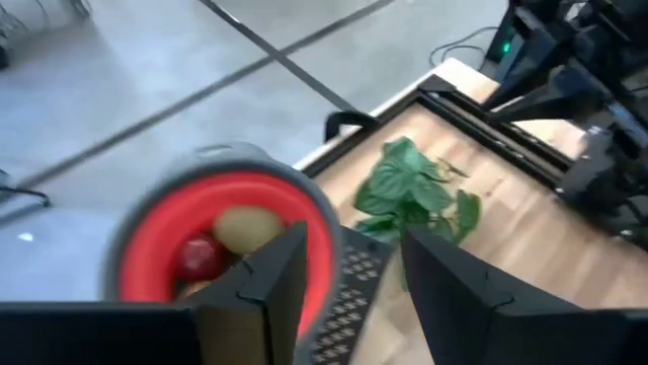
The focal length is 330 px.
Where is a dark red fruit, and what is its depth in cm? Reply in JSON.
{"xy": [200, 257], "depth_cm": 30.7}
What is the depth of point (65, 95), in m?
1.888
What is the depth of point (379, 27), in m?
2.362
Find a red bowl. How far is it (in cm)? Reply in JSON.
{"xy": [178, 212], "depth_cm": 32.2}
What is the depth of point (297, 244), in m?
0.087
